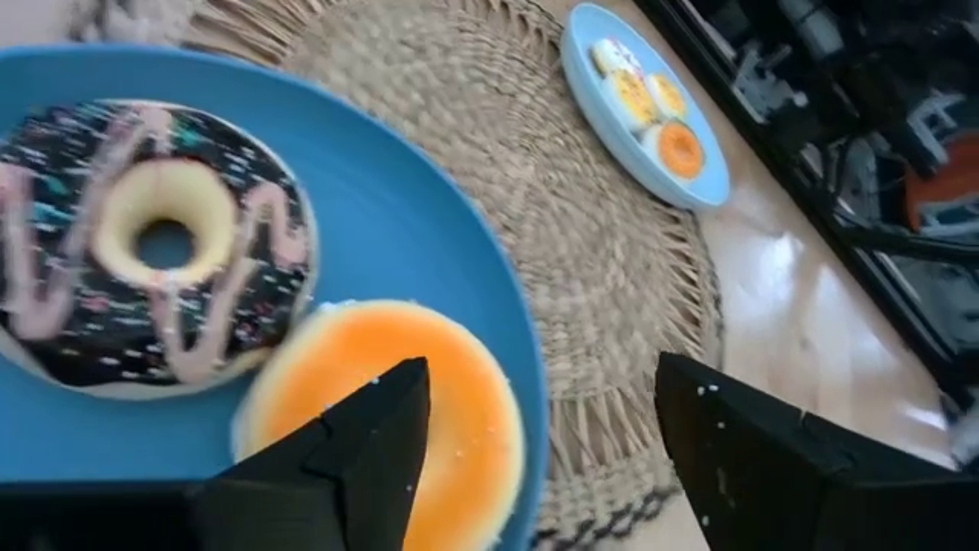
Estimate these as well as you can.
[request] Of the two ends of the x-interval covering the orange donut seen at (465,420) and the chocolate donut seen at (153,244), which, left or right, is set by the orange donut seen at (465,420)?
[reply] Right
[request] If the arm was aimed at the chocolate donut seen at (153,244) but stopped at the orange donut seen at (465,420), on which side of its target did it miss, left or right?
[reply] Right
